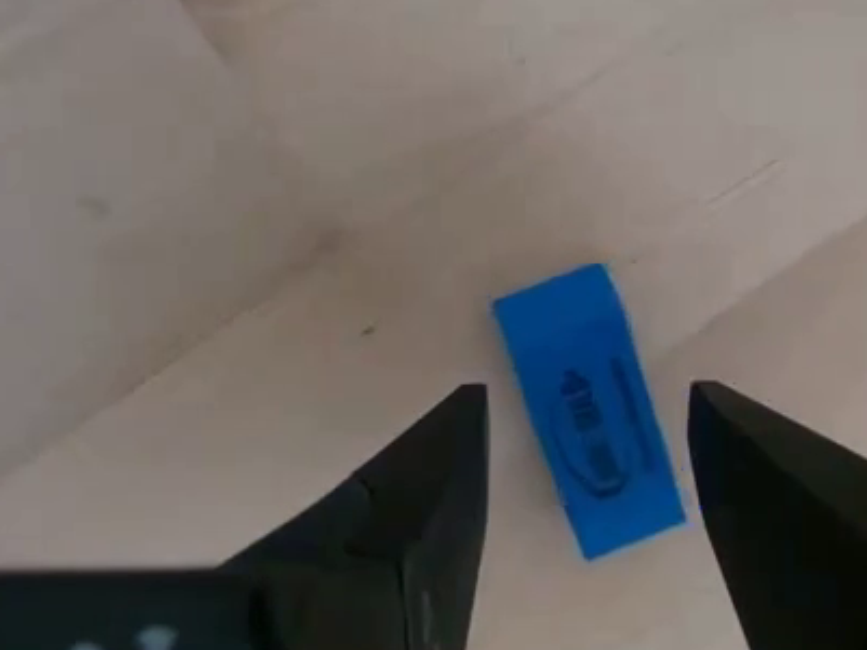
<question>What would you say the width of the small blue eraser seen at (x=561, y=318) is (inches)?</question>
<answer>0.8 inches.</answer>
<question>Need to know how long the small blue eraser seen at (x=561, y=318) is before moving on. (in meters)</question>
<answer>0.048 meters.</answer>
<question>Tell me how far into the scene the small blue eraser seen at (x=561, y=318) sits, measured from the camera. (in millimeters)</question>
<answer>115 millimeters.</answer>
